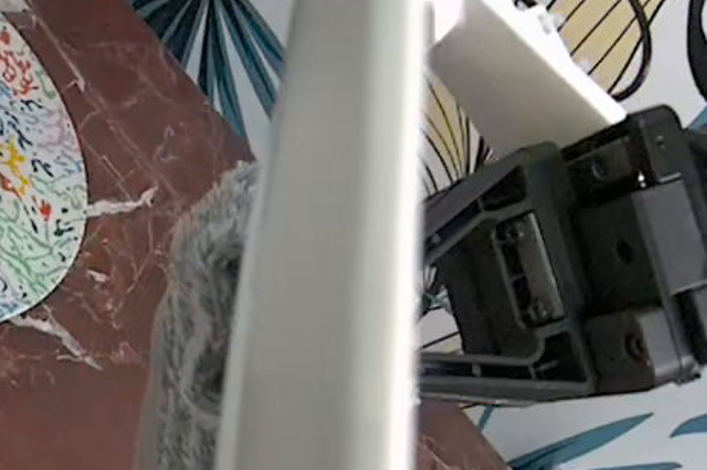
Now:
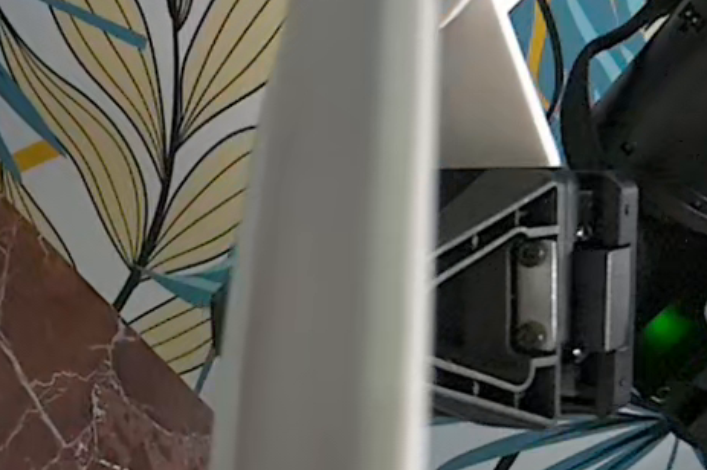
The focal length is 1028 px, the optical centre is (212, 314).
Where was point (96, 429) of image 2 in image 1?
hidden
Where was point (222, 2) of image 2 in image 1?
hidden
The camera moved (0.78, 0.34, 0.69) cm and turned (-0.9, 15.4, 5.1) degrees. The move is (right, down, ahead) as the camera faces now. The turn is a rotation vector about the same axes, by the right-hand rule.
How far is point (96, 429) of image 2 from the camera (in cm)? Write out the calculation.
Same point in image 1: hidden, so can't triangulate
Depth ≈ 68.7 cm
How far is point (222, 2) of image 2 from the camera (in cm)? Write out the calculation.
Same point in image 1: hidden, so can't triangulate
Depth ≈ 72.1 cm
